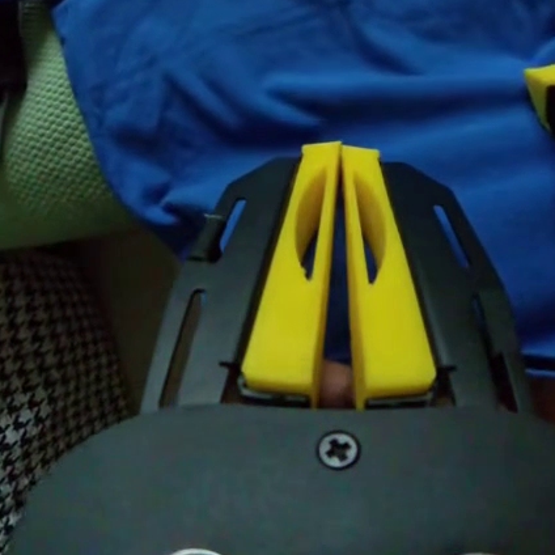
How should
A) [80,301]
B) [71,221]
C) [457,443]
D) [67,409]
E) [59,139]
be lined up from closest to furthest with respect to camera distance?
[457,443] → [59,139] → [71,221] → [67,409] → [80,301]

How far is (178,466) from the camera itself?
0.058 metres

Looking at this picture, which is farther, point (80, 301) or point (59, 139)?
point (80, 301)

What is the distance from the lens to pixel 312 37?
9.04 inches

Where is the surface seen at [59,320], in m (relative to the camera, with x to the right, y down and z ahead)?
(-0.423, 0.103, 0.675)

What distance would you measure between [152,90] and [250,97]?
0.285 feet

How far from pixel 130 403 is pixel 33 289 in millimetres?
355

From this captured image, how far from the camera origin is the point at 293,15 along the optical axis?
22.8 cm

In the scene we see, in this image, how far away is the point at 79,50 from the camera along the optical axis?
0.881ft

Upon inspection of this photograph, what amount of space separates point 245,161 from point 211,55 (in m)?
0.089

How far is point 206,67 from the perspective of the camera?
0.253 meters

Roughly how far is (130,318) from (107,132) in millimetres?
631

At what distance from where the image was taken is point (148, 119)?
0.901ft

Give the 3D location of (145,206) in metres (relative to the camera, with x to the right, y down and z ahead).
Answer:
(-0.109, -0.054, 0.293)

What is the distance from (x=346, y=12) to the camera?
21.9 centimetres

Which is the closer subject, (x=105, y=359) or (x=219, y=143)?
(x=219, y=143)

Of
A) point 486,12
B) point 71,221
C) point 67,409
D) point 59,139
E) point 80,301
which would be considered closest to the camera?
point 486,12

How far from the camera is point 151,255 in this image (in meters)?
0.817

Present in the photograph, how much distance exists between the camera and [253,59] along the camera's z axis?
9.61 inches

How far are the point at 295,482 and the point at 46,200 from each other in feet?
1.198

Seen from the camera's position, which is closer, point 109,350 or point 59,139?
point 59,139

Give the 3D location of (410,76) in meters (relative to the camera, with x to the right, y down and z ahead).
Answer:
(0.092, -0.139, 0.219)

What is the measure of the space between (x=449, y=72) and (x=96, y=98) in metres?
0.293
